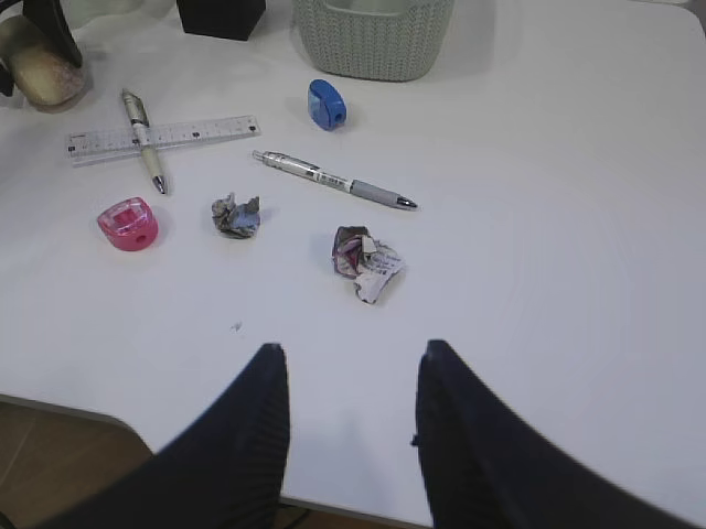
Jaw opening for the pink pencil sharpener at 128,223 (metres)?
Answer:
Roughly 0.036 m.
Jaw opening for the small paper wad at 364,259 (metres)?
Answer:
Roughly 0.034 m.
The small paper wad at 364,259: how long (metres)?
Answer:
Roughly 0.048 m.
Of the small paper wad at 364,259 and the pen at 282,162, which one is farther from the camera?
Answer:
The pen.
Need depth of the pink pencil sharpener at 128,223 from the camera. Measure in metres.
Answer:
Roughly 0.409 m.
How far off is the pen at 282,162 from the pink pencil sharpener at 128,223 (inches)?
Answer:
Roughly 5.2 in.
